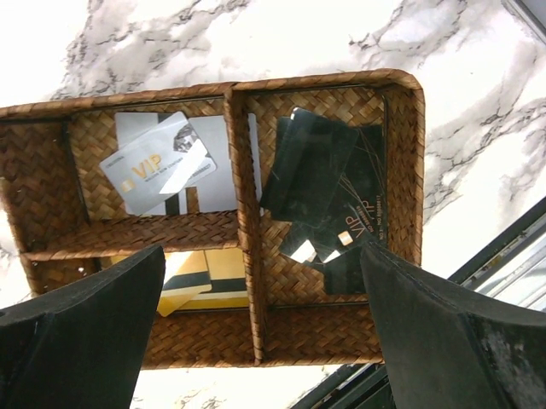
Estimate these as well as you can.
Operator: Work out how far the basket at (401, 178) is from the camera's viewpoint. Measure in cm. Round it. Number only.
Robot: 23
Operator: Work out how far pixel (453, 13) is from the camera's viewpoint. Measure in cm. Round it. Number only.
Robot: 24
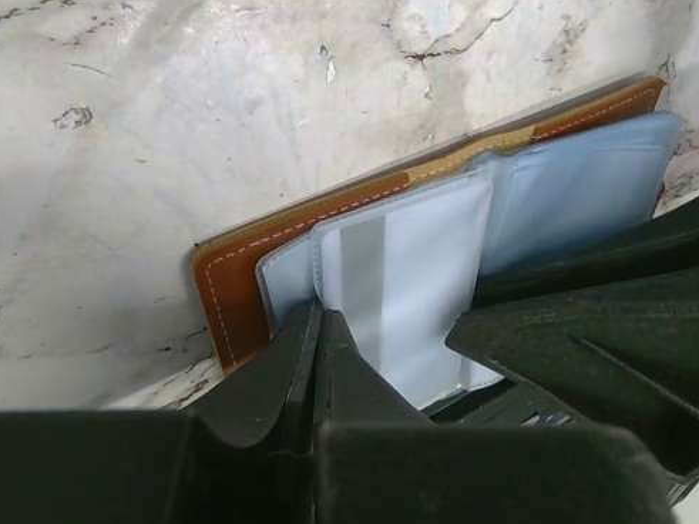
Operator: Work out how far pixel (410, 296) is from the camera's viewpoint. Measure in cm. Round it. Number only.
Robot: 16
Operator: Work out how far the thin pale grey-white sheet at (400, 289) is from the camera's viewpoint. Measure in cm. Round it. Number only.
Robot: 16
